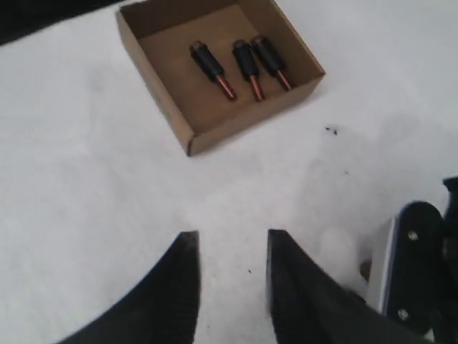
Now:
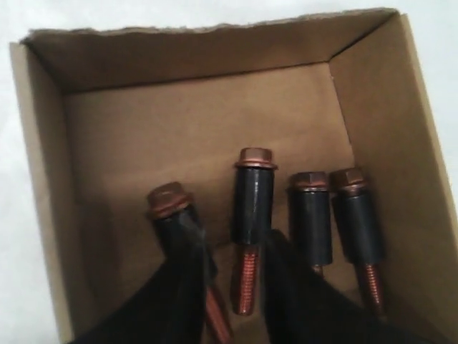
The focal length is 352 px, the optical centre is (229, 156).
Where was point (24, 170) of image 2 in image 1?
[127, 65]
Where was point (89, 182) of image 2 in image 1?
[152, 63]
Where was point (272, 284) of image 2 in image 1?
on the gripper
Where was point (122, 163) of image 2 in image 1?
[162, 54]
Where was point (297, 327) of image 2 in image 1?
on the gripper
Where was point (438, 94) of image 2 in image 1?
out of view
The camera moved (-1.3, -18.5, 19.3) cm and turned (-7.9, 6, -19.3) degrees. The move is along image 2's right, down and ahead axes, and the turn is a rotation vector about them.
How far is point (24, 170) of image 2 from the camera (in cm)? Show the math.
In image 1: (127, 65)
Lens distortion: small
Corrected for the turn = (127, 65) rotated by (7.9, -6, 19.3) degrees = (128, -31)
Shift in y = -31 − 170 = -201 px
Pixels from centre = -31 − 156 = -187 px
Depth = (focal length × move down − pixels from centre × move ahead) / shift = (352 × (-18.5) − (-187) × 19.3) / (-201) = (-6512 − (-3609.1)) / (-201) = -2902.9 / (-201) = 14.4 cm
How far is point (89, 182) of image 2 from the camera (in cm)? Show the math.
In image 1: (152, 63)
Lens distortion: small
Corrected for the turn = (152, 63) rotated by (7.9, -6, 19.3) degrees = (155, -22)
Shift in y = -22 − 182 = -204 px
Pixels from centre = -22 − 156 = -178 px
Depth = (focal length × move down − pixels from centre × move ahead) / shift = (352 × (-18.5) − (-178) × 19.3) / (-204) = (-6512 − (-3435.4)) / (-204) = -3076.6 / (-204) = 15.1 cm
